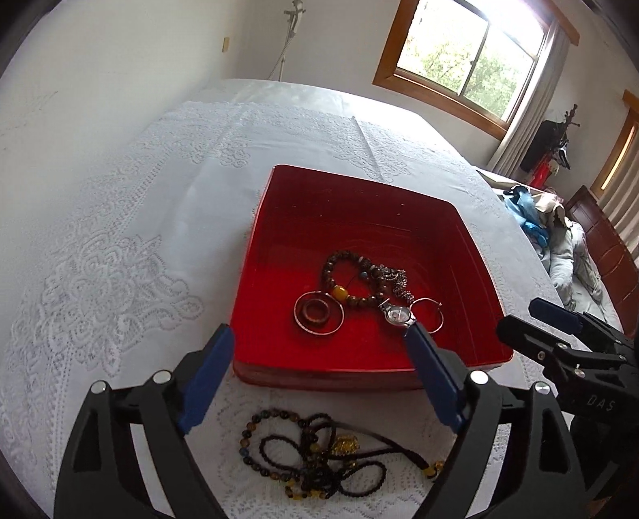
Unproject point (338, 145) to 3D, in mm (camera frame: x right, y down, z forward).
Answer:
(42, -247, 503)

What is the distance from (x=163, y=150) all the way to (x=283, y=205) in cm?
31.1

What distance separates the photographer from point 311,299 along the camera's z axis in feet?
0.79

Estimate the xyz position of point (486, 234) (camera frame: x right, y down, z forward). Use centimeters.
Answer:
(33.2, -5.0, 41.7)

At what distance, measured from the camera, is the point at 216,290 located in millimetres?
233

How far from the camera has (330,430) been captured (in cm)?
17.0

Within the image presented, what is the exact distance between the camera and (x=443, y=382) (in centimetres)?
7.3

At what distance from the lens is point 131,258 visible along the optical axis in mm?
233

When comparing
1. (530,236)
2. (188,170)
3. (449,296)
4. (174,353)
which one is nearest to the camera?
(174,353)

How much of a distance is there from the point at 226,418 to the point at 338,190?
274 millimetres

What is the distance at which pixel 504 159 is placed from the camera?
183.4 cm

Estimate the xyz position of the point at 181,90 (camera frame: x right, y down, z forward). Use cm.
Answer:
(-48.1, -59.5, 62.5)

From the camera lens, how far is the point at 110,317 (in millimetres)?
184

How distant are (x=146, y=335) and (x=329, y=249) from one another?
0.22 m

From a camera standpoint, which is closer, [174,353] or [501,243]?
[174,353]

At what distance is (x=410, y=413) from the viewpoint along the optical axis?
0.620 feet

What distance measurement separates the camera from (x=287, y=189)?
0.958ft

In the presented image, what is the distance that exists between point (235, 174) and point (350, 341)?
11.82 inches

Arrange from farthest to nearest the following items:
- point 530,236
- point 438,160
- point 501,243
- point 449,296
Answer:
1. point 530,236
2. point 438,160
3. point 501,243
4. point 449,296

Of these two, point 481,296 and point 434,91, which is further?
point 434,91

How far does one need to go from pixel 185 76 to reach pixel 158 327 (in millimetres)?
895

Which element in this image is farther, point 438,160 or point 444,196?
point 438,160

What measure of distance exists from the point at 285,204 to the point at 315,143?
25.4 cm
